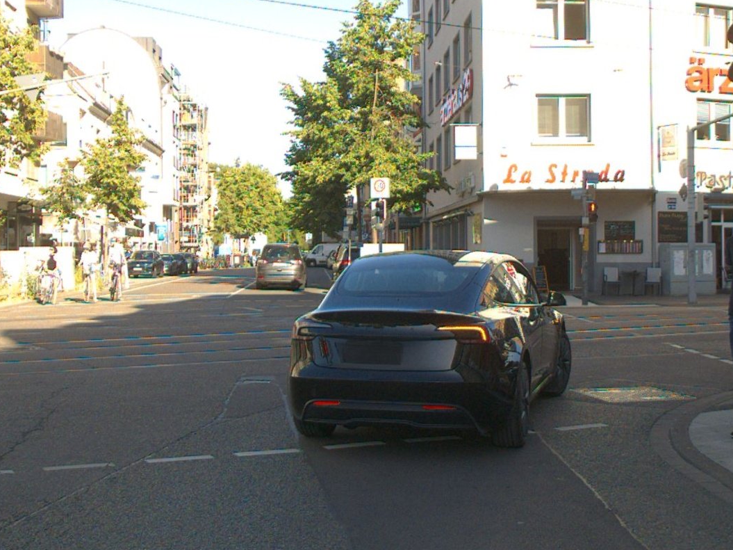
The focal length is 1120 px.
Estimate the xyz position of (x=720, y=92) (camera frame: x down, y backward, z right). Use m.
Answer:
(-5.96, -38.46, 12.12)

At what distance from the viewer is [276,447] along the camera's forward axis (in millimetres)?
8471

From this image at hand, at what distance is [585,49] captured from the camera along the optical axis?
36888mm

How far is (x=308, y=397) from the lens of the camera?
8005mm

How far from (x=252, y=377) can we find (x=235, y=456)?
4.74 m

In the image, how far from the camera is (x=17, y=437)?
341 inches

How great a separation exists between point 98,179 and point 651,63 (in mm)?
30358

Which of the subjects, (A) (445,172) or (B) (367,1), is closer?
(B) (367,1)

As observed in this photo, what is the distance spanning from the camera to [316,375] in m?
7.96

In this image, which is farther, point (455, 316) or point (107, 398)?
point (107, 398)

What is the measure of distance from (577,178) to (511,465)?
98.6 feet

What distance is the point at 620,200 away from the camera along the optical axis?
121ft

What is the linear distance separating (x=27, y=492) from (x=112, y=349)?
30.5 ft

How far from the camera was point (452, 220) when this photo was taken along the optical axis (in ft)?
149

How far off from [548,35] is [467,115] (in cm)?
505

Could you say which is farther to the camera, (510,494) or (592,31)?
(592,31)

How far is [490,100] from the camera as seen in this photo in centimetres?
3680

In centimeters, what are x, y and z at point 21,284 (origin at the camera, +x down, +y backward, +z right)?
(29, -3575, -1103)

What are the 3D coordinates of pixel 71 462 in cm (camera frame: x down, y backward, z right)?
(124, -782, -206)

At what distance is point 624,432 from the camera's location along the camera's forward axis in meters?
9.19

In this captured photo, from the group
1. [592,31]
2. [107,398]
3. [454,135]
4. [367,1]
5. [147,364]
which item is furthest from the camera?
[454,135]

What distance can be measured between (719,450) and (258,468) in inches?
133

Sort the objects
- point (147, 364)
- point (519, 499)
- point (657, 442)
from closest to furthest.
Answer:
point (519, 499)
point (657, 442)
point (147, 364)
